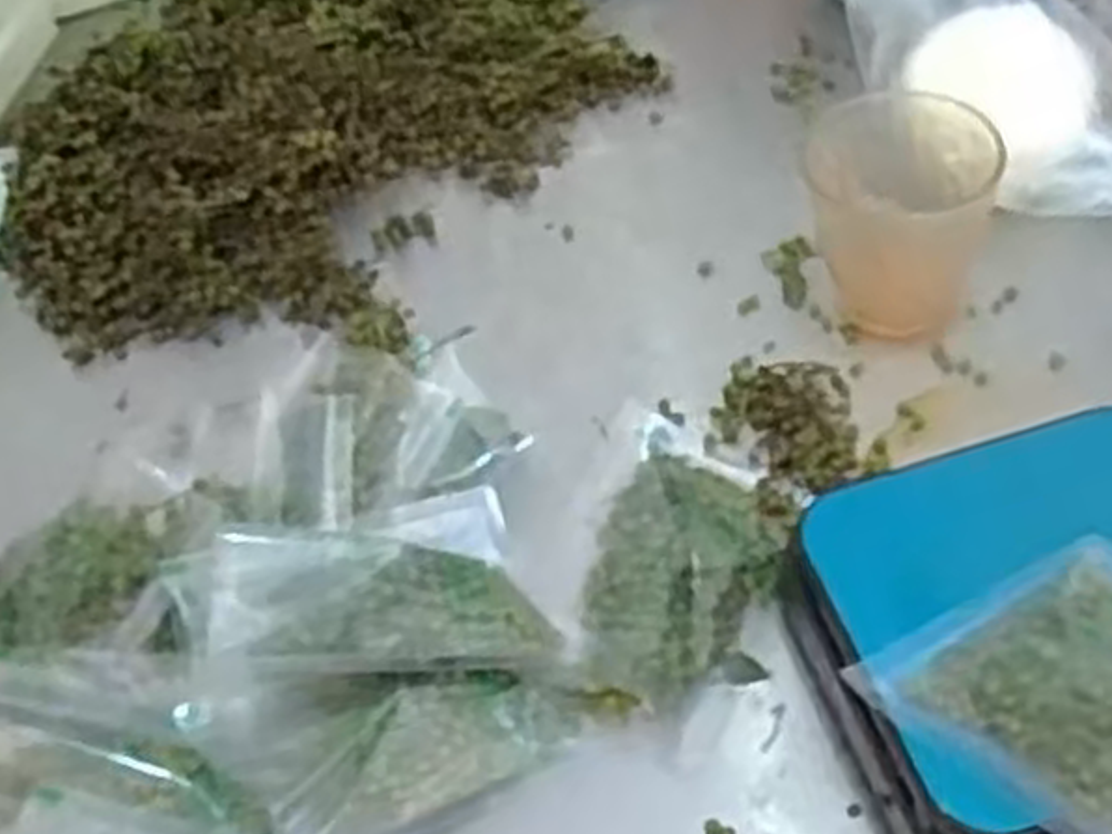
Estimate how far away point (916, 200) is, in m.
0.616
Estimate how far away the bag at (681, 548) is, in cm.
57.8
